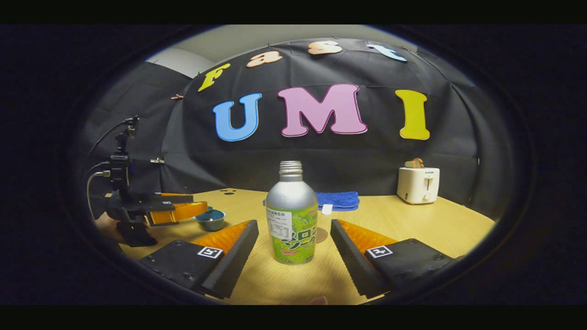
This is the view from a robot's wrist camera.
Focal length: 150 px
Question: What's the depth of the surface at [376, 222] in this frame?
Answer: Approx. 336 millimeters

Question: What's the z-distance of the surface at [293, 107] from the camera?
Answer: Approx. 601 millimeters

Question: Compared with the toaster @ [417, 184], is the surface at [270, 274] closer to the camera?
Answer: Yes

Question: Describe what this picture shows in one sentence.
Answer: A fisheye view shows a silver bottle with a green label standing between two gripper fingers on a wooden table, with a white toaster, a blue cloth and colourful letters on a black backdrop behind it.

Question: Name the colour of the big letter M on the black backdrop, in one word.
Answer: Pink

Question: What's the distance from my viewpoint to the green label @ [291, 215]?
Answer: Approx. 178 millimeters

